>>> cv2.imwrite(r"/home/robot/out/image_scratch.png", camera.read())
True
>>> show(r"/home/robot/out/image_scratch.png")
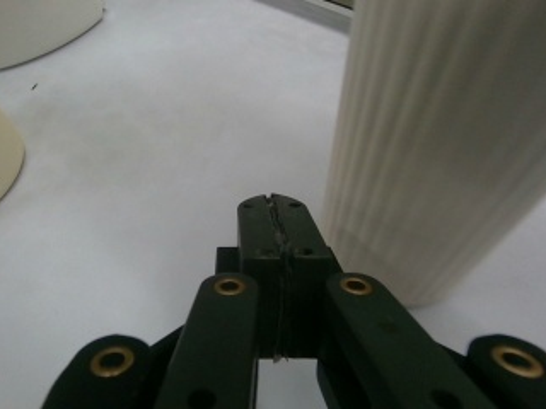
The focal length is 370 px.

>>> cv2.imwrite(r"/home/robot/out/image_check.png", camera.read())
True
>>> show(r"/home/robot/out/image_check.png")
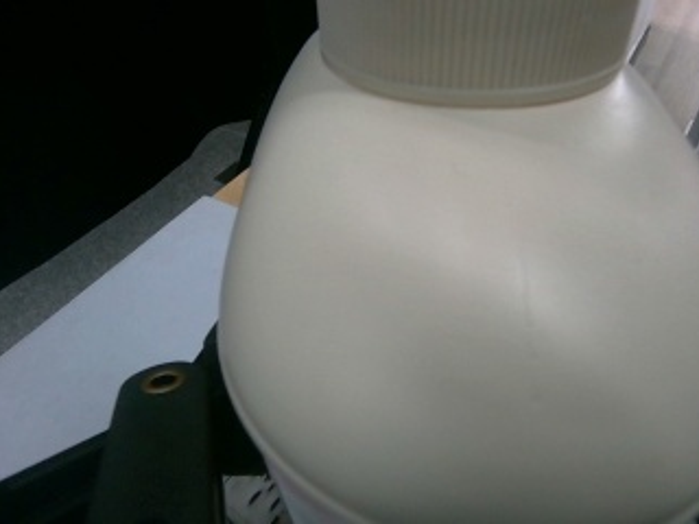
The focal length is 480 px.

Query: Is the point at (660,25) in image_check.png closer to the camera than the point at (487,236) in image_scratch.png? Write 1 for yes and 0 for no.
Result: 0
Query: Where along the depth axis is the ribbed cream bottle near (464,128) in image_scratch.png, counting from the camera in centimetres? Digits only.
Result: 8
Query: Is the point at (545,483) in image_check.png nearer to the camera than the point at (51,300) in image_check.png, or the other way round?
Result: point at (545,483) in image_check.png
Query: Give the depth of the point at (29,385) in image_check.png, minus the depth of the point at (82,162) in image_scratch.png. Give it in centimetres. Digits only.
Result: 18
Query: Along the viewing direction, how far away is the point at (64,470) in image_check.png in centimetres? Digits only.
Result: 8
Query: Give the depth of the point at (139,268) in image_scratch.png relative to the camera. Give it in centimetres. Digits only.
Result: 15
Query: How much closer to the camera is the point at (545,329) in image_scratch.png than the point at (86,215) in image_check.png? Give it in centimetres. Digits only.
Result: 127
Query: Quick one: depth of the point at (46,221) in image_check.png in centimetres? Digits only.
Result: 133
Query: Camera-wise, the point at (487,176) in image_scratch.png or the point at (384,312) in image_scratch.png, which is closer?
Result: point at (384,312) in image_scratch.png
